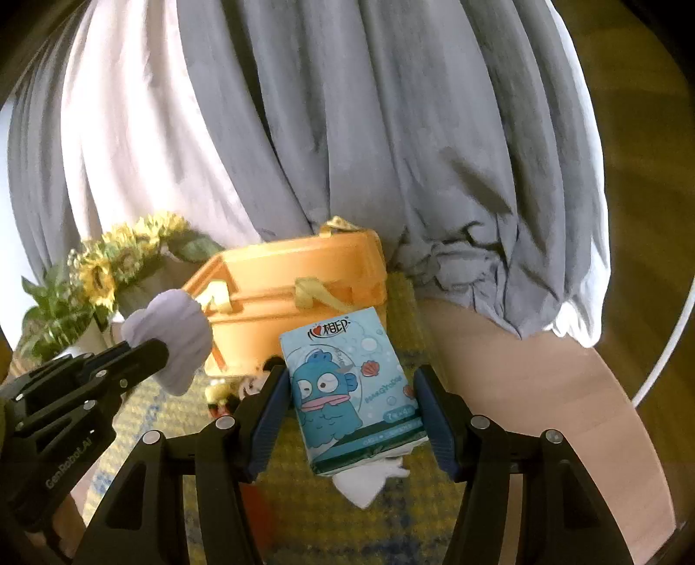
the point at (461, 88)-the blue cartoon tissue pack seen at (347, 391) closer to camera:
The blue cartoon tissue pack seen at (347, 391)
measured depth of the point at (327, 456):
9cm
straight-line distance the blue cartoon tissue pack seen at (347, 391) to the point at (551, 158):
36cm
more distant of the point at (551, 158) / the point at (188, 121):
The point at (188, 121)
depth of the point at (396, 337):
42cm
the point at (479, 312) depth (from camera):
45cm
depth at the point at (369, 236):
43cm
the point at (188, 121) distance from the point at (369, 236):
46cm
